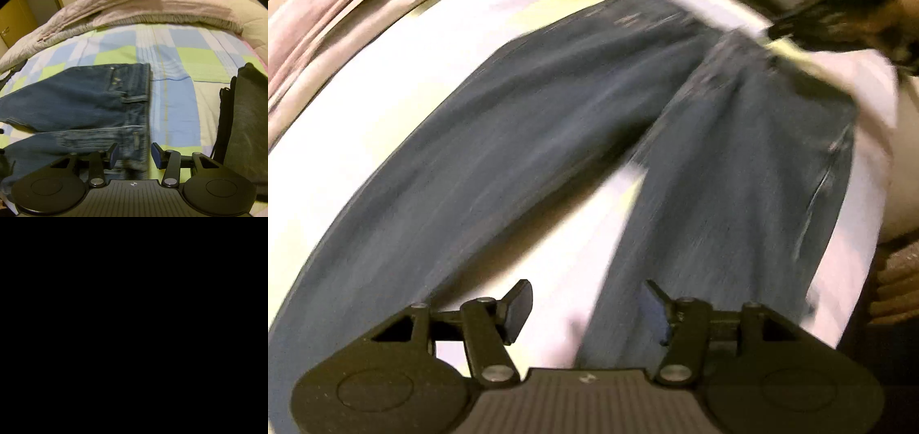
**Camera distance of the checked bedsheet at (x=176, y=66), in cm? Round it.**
34

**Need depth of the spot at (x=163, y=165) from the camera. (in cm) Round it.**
9

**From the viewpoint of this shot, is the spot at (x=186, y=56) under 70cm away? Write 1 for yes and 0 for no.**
1

